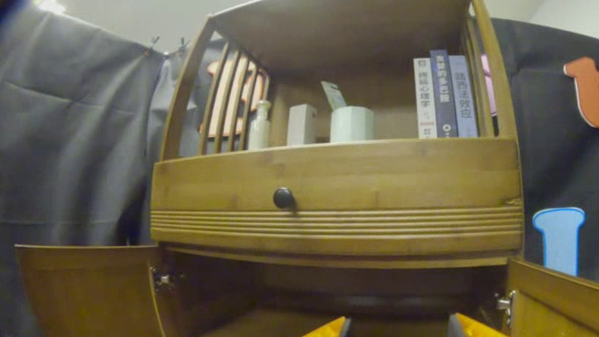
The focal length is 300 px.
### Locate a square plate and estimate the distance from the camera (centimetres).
not visible

### What's the range from the camera to the shoe cabinet seen at 339,201? (in centimetres)
23.8 centimeters

